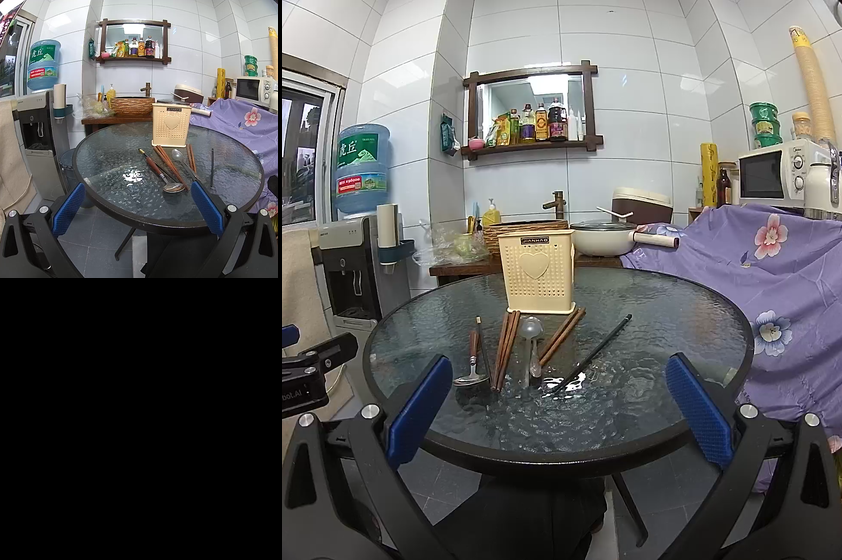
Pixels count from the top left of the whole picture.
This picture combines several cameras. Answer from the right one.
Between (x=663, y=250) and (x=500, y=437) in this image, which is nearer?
(x=500, y=437)

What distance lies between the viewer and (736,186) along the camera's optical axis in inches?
39.12

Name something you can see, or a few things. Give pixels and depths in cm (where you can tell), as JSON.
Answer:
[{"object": "microwave", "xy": [778, 175]}, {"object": "purple floral cloth", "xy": [795, 302]}, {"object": "wooden-handled spoon", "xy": [473, 358], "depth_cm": 34.2}, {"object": "black chopstick", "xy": [597, 349], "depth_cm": 36.8}, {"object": "steel spoon", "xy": [531, 330], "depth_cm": 41.8}, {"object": "pot", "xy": [601, 239], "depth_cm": 100.2}]

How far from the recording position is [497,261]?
1059mm

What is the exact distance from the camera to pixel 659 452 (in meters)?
0.195

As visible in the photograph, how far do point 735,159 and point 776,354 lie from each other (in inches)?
41.87

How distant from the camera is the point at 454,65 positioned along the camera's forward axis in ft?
3.407

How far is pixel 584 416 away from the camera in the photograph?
0.802 feet

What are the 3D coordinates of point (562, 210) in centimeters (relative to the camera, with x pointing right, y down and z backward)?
(0.4, -35.6, -133.9)

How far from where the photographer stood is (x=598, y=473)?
185mm

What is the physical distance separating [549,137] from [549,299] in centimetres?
104.5

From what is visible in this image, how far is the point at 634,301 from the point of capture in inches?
22.15

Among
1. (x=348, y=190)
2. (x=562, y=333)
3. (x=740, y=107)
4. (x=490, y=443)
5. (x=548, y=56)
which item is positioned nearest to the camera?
(x=490, y=443)

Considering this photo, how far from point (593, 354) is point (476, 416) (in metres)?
0.180

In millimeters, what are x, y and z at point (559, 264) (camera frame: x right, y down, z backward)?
(-4, -28, -486)

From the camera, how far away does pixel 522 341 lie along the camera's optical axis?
411mm

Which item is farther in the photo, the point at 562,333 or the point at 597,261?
the point at 597,261

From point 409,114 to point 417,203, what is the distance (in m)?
0.453
